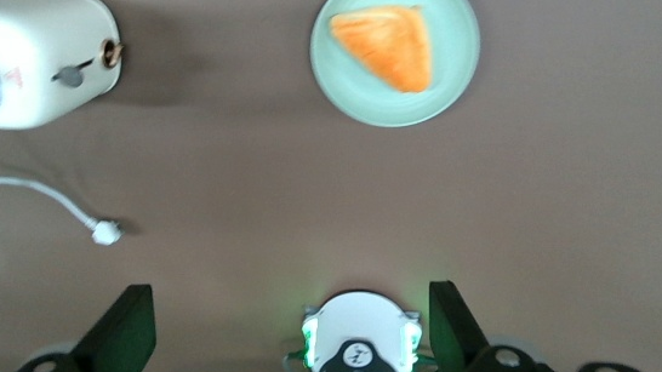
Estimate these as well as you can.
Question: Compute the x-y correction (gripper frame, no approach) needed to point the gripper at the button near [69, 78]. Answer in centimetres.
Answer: left: 26.3 cm, up: 5.1 cm

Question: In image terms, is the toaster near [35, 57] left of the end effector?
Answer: yes

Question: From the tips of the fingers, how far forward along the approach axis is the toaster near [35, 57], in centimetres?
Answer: approx. 32.8 cm

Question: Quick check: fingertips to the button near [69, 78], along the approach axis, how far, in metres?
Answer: approx. 0.345 m

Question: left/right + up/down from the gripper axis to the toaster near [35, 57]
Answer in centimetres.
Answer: left: 28.7 cm, up: 7.3 cm

